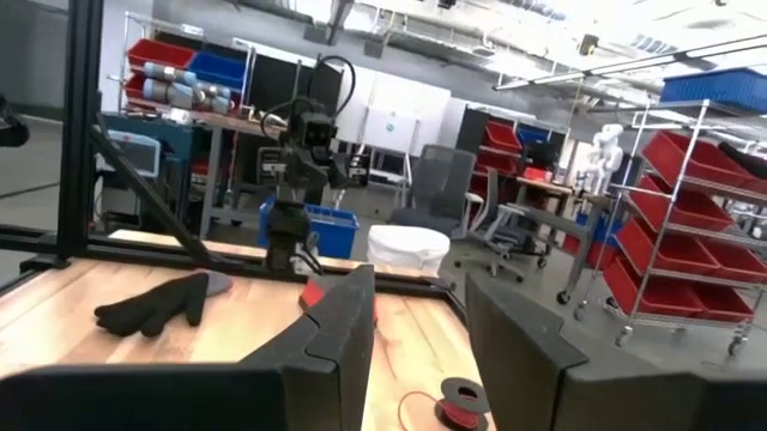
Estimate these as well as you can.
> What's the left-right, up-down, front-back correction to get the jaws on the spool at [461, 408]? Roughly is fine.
right by 8 cm / down by 31 cm / forward by 24 cm
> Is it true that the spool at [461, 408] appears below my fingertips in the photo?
yes
